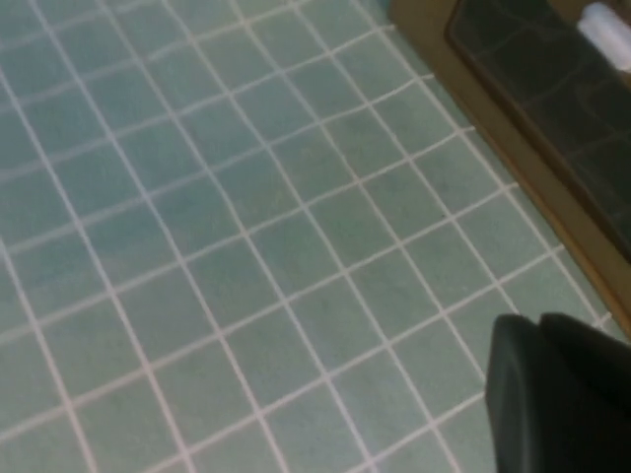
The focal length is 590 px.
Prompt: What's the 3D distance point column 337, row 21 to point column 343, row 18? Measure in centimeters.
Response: 0.5 cm

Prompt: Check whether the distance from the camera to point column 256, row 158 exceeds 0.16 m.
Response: yep

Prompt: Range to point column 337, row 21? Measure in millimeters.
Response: 425 mm

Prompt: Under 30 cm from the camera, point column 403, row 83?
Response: nope

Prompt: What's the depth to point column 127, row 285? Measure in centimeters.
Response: 32.5 cm

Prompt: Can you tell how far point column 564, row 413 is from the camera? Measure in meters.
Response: 0.060 m

